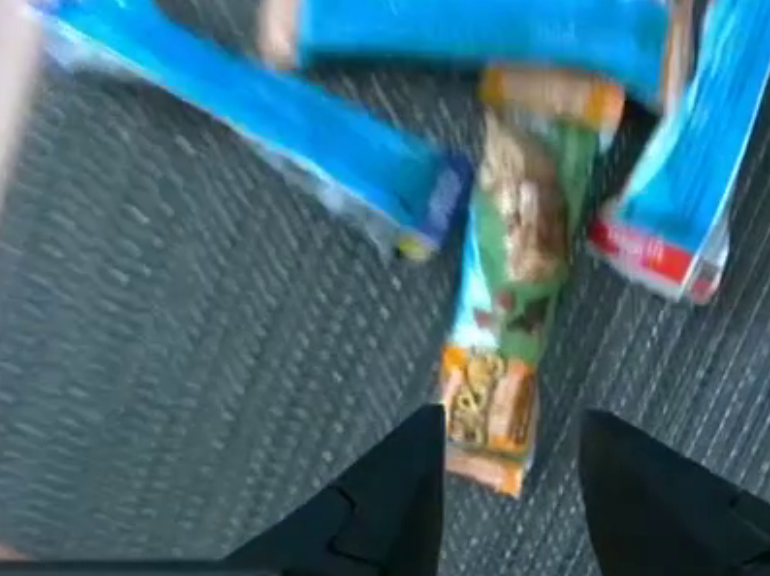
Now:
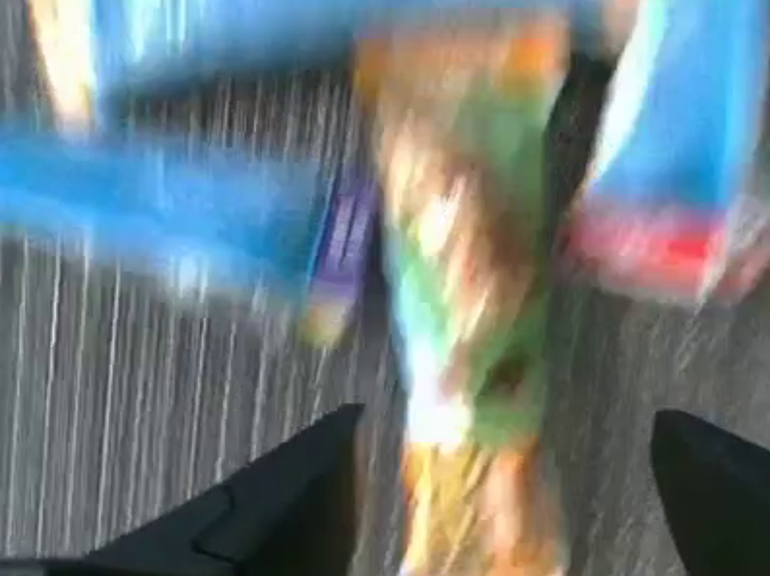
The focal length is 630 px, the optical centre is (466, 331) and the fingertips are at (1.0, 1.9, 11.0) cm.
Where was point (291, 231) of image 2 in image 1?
[410, 179]
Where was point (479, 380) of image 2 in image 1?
[510, 317]
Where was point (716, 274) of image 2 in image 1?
[681, 288]
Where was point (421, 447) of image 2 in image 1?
[462, 345]
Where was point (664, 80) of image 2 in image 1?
[680, 151]
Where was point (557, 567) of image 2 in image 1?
[528, 459]
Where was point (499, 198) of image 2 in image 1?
[554, 197]
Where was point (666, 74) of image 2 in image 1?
[682, 148]
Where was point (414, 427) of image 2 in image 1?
[459, 331]
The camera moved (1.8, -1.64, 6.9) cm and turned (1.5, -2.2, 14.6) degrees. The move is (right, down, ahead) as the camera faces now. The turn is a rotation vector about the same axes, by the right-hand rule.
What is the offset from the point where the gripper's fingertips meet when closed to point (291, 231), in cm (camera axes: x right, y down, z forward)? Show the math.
Match in image 1: (410, 179)
Lens distortion: small
With the camera's turn undone = (410, 179) rotated by (-1.5, 2.2, -14.6) degrees = (400, 212)
Parallax in x = 400 - 291 = 109 px
Pixels from centre = 400 - 466 = -66 px
Depth = (focal length * move right - pixels from centre * move ahead) / parallax = (630 * 1.8 - (-66) * 6.9) / 109 = (1134 - (-455.4)) / 109 = 1589.4 / 109 = 14.6 cm
Right of the camera = (x - centre x) * depth / focal length = (291 - 466) * 14.6 / 630 = -4.1 cm
Down from the camera = (y - centre y) * depth / focal length = (231 - 331) * 14.6 / 630 = -2.3 cm
Offset = (right, down, depth) - fingertips = (-4.1, -2.3, 14.6) - (1.0, 1.9, 11.0) = (-5.1, -4.2, 3.6) cm
Would the fingertips close on that exact spot? no
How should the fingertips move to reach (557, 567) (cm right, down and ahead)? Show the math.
Match in image 1: (528, 459)
Lens distortion: small
With the camera's turn undone = (528, 459) rotated by (-1.5, 2.2, -14.6) degrees = (585, 454)
Parallax in y = 454 - 567 = -113 px
Pixels from centre = 454 - 331 = 123 px
Depth = (focal length * move down - pixels from centre * move ahead) / parallax = (630 * (-1.64) - 123 * 6.9) / (-113) = (-1033.2 - 848.7) / (-113) = -1881.9 / (-113) = 16.7 cm
Right of the camera = (x - centre x) * depth / focal length = (557 - 466) * 16.7 / 630 = 2.4 cm
Down from the camera = (y - centre y) * depth / focal length = (567 - 331) * 16.7 / 630 = 6.3 cm
Offset = (right, down, depth) - fingertips = (2.4, 6.3, 16.7) - (1.0, 1.9, 11.0) = (1.4, 4.4, 5.7) cm
Would the fingertips close on that exact spot? no
